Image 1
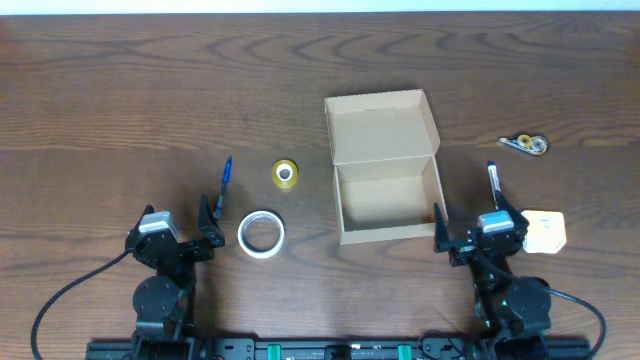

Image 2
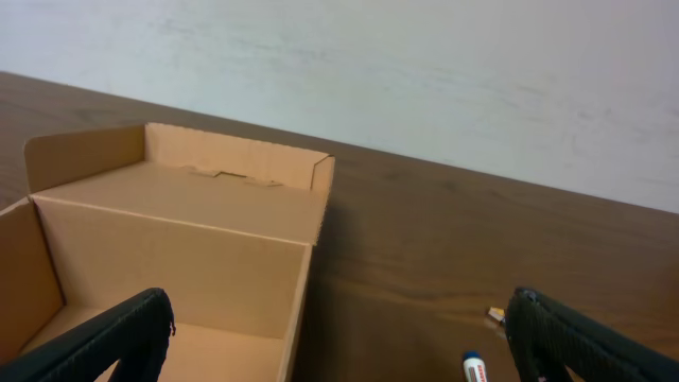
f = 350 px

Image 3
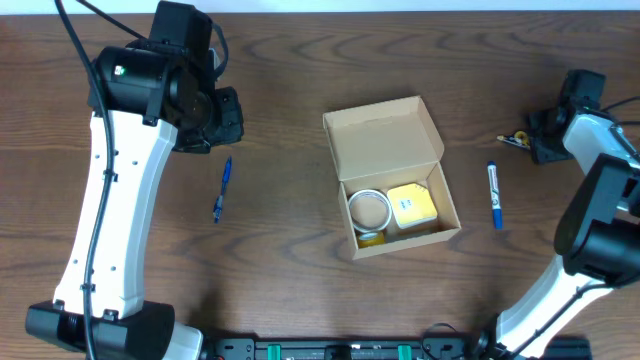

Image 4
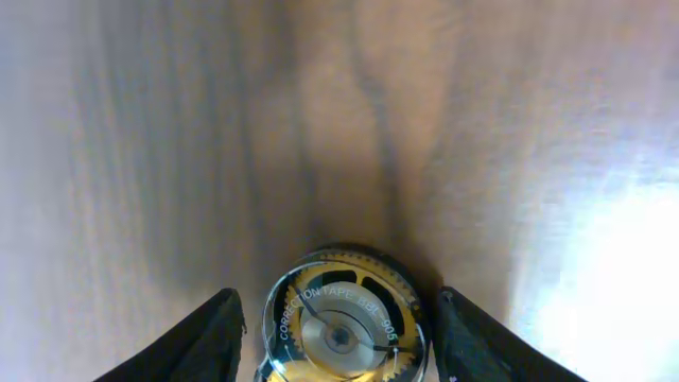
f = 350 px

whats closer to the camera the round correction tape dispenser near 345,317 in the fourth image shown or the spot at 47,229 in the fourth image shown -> round correction tape dispenser near 345,317 in the fourth image shown
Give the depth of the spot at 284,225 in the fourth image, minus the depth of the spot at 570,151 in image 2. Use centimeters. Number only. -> -45.8
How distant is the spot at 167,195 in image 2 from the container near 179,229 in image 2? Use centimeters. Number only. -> 5.0
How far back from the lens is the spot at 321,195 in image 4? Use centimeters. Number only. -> 10.1
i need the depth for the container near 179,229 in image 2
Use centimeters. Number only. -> 22.9
